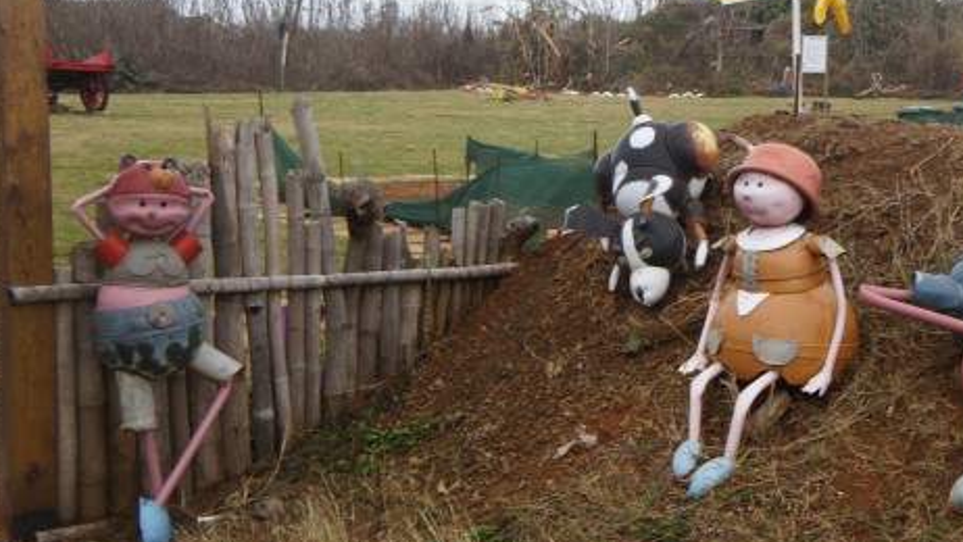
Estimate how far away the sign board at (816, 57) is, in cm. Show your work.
Opposite edges: (814, 35), (814, 74)
True size: about 36.0 cm
Size in pixels = 74 - 35 = 39 px
Focal length: about 1210 px
Distance = focal length * true size / size in pixels = 1210 * 36.0 / 39 = 1116.9 cm
